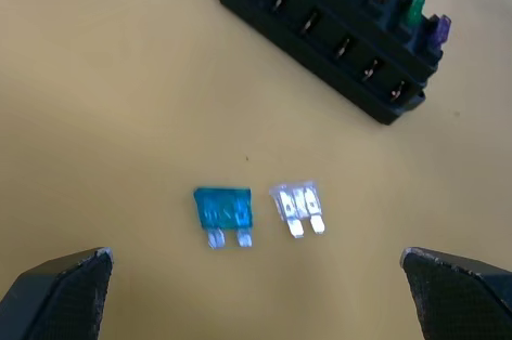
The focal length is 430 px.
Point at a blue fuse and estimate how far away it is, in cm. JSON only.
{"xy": [222, 207], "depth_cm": 13.6}
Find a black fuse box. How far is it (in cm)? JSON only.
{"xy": [362, 37], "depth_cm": 18.4}
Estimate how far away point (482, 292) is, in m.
0.07
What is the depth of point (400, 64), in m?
0.19
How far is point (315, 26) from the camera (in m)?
0.19
